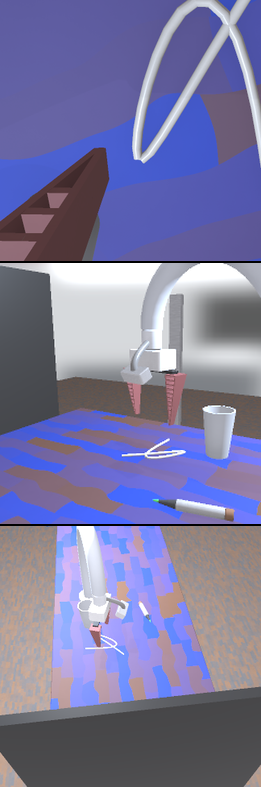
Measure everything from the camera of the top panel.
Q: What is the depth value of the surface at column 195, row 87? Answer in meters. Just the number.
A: 0.173
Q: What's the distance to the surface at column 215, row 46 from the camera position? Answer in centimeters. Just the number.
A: 16.1
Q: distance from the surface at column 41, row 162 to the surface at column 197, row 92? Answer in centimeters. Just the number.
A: 9.7
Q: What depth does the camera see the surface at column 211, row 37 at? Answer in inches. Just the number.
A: 6.5
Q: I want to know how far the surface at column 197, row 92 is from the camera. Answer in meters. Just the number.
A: 0.179
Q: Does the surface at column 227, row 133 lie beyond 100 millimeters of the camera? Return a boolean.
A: true
